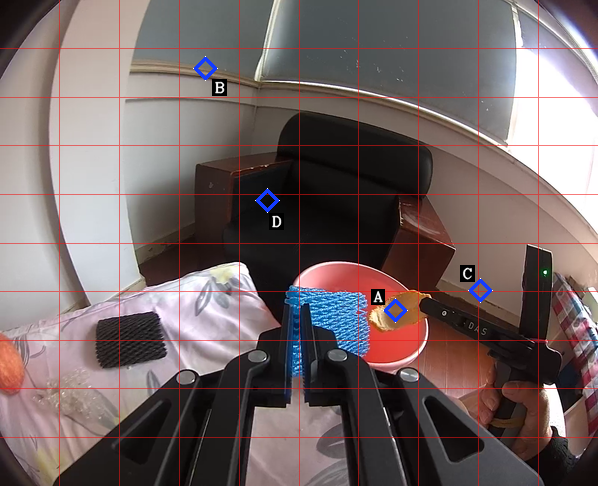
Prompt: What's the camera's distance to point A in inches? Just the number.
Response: 9.8

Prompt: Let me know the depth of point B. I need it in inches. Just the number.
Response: 32.1

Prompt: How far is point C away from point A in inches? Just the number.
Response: 57.8

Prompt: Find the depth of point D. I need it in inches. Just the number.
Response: 40.2

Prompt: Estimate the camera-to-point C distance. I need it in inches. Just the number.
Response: 46.3

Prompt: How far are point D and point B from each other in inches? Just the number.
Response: 31.6

